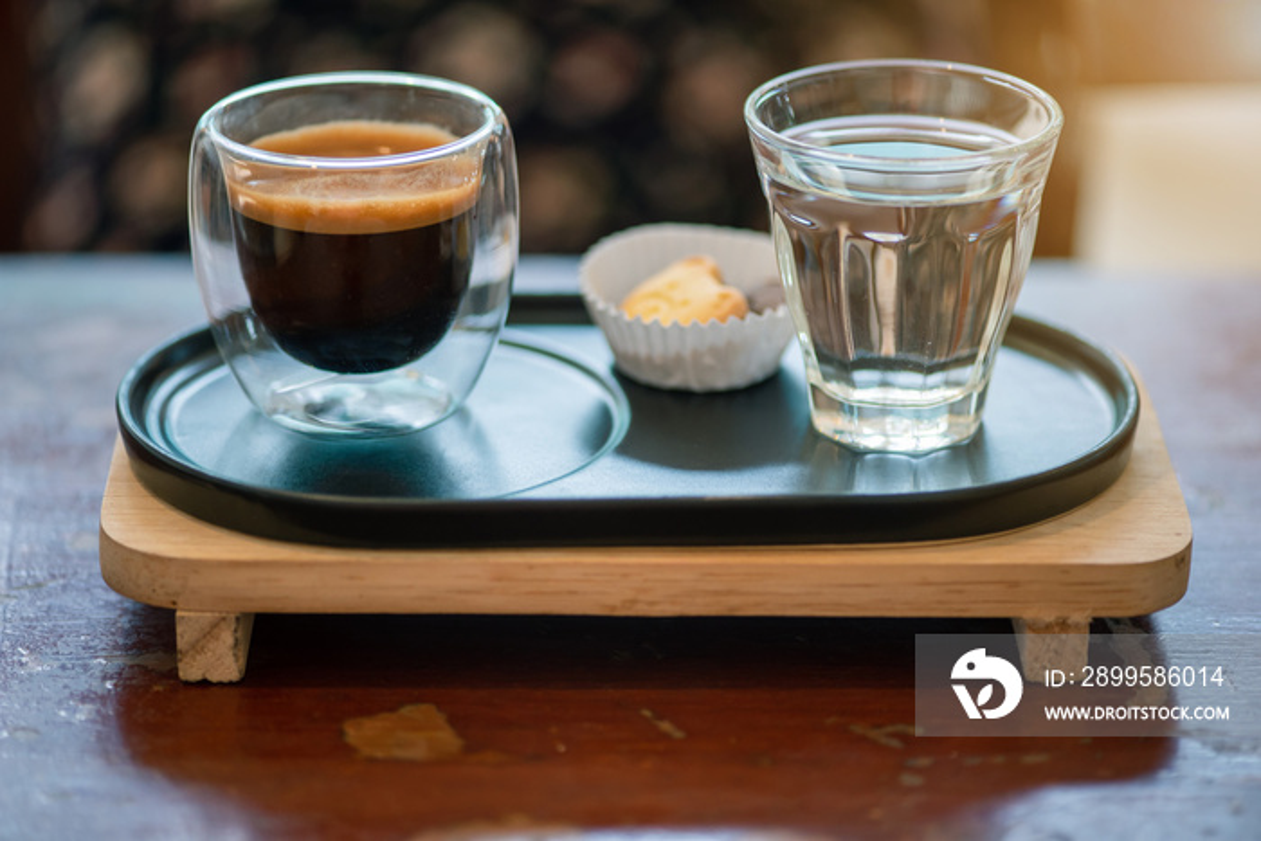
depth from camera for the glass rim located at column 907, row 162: About 16.3 inches.
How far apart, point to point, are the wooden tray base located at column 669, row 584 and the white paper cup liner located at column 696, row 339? 3.0 inches
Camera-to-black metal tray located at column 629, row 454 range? It's 17.6 inches away.
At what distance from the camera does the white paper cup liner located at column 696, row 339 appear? It's roughly 18.6 inches from the lens.
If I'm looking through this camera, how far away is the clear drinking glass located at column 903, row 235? Looks like 16.8 inches.
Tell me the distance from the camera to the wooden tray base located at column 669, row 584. It's about 16.3 inches away.
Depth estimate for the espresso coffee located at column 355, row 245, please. Maybe 17.2 inches.
